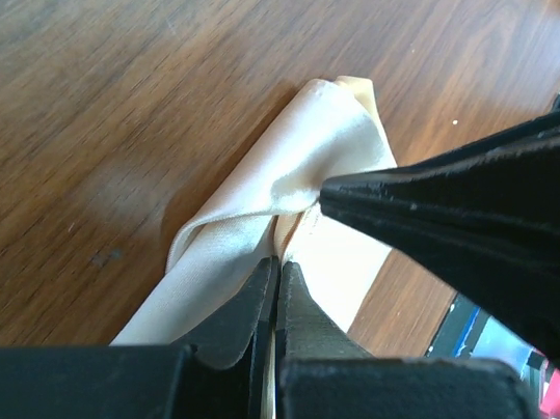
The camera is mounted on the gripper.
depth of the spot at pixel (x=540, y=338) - 71 mm
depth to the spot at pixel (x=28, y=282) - 102 mm
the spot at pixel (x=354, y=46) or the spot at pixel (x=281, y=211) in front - The spot at pixel (x=281, y=211)
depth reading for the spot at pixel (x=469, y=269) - 84 mm
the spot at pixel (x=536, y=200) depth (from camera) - 69 mm
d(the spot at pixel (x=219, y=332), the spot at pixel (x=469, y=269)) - 54 mm
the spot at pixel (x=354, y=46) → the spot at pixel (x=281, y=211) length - 79 mm
